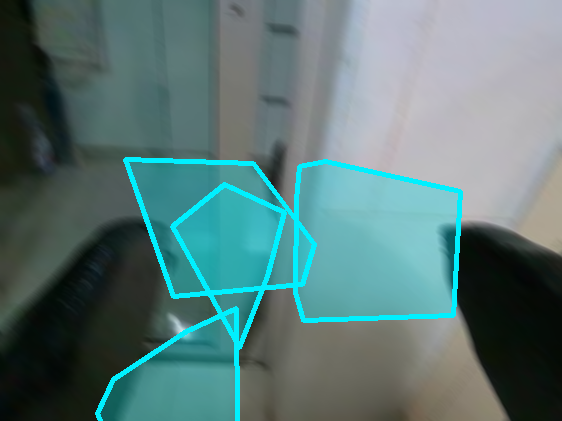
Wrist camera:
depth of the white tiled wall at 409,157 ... 46.1cm
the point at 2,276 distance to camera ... 87.8cm
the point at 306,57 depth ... 52.4cm
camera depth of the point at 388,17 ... 38.5cm
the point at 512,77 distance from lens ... 41.0cm
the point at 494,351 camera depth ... 8.2cm
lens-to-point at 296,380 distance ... 72.9cm
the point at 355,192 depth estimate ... 48.7cm
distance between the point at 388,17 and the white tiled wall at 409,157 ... 15.1cm
